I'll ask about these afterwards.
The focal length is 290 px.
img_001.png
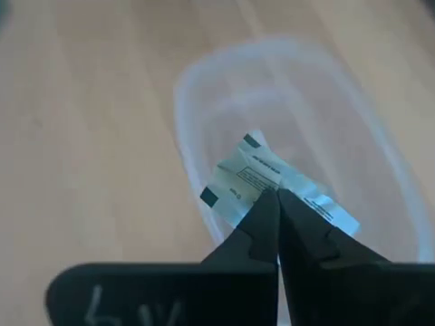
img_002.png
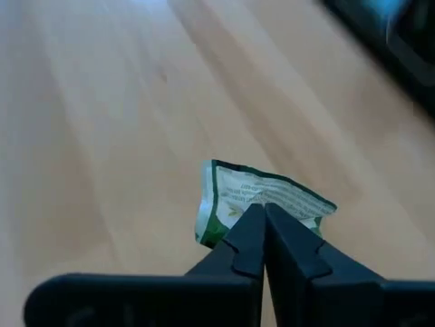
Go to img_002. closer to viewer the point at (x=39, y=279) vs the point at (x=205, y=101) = point at (x=39, y=279)
